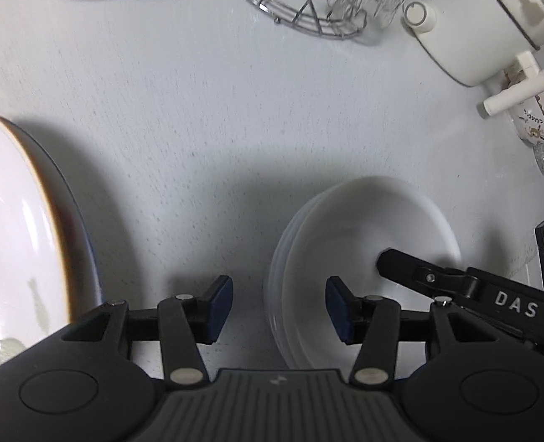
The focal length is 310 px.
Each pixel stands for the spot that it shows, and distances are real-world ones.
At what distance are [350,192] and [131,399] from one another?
0.131 m

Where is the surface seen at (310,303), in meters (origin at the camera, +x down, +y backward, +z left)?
(0.050, -0.185, -0.023)

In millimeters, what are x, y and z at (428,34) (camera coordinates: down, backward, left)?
(-232, -306, -196)

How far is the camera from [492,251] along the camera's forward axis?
0.989 feet

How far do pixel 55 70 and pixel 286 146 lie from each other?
0.177 m

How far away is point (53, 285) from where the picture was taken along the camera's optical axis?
0.117 metres

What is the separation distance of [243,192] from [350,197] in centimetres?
7.2

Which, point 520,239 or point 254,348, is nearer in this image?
point 254,348

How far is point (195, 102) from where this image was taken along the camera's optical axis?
19.6 cm

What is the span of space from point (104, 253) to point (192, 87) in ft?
0.404

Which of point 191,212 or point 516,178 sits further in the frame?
point 516,178

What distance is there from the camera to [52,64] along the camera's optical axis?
159 millimetres

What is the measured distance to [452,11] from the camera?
262 mm

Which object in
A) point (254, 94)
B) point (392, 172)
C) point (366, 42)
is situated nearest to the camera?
point (254, 94)

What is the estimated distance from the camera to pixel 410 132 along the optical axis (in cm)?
27.5

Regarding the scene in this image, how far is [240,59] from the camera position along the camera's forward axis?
0.711 ft

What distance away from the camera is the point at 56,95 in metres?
0.159

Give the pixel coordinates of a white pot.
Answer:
(477, 19)
